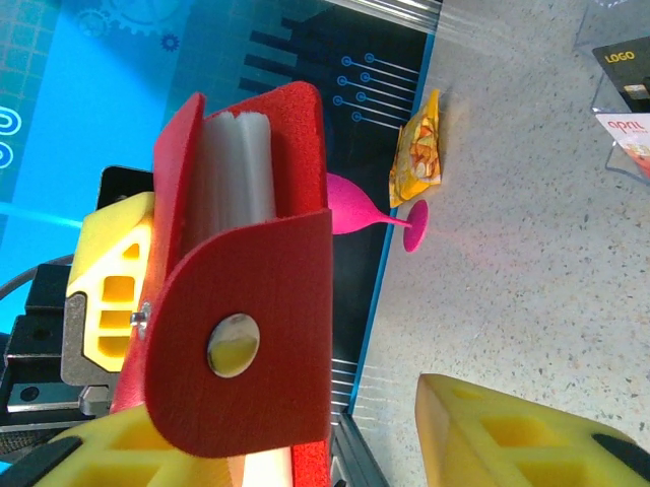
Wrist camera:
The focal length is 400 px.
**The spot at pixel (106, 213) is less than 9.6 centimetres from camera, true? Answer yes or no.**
no

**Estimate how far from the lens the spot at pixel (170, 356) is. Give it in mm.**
58

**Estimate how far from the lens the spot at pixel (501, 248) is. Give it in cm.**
34

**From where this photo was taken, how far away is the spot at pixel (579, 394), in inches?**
9

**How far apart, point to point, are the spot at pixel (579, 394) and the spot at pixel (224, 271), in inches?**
10

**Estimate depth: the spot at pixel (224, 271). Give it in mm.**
61

